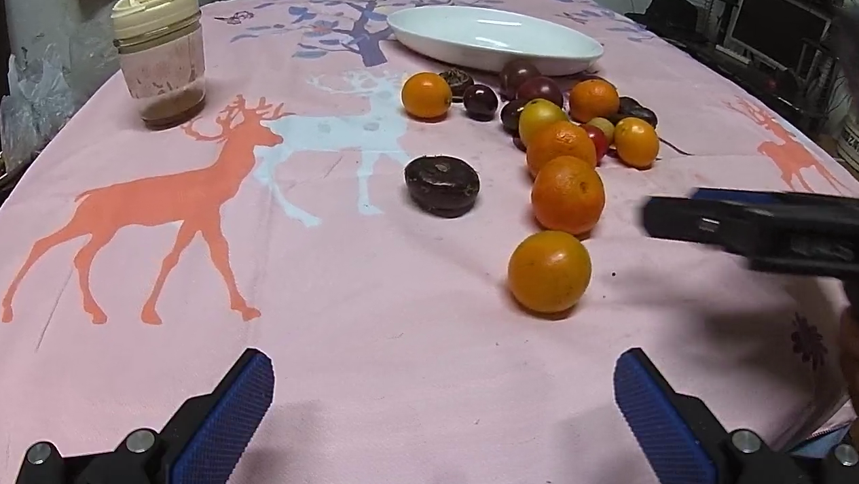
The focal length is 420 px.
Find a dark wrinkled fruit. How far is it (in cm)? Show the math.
Position in the image: (442, 186)
Endpoints: (407, 186), (479, 186)
Span in pixels = 479 - 407 = 72 px
Physical span ~ 4.0 cm
Depth = focal length * physical span / span in pixels = 420 * 4.0 / 72 = 23.3 cm
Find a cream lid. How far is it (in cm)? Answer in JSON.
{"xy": [155, 13], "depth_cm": 23.1}
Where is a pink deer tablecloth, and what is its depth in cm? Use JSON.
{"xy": [381, 334], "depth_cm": 16.7}
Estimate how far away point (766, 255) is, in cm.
10.8
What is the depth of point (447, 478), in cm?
11.6
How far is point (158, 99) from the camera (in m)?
0.278
